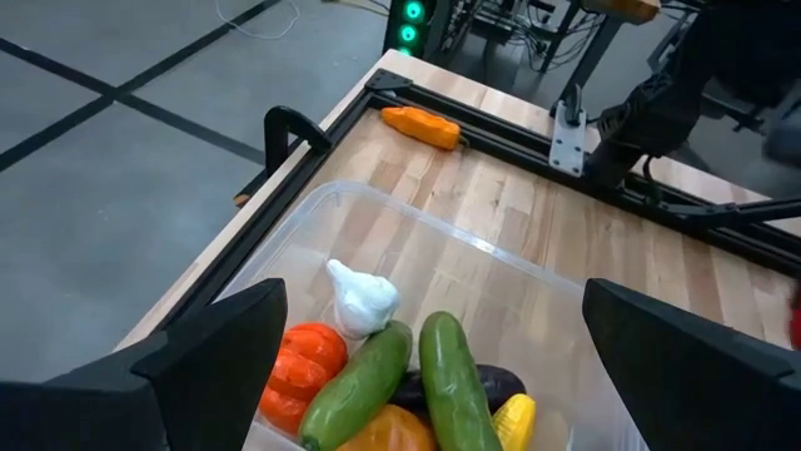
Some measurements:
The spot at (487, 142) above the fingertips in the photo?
yes

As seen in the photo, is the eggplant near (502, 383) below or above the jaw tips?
below

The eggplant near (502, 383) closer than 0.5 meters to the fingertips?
yes

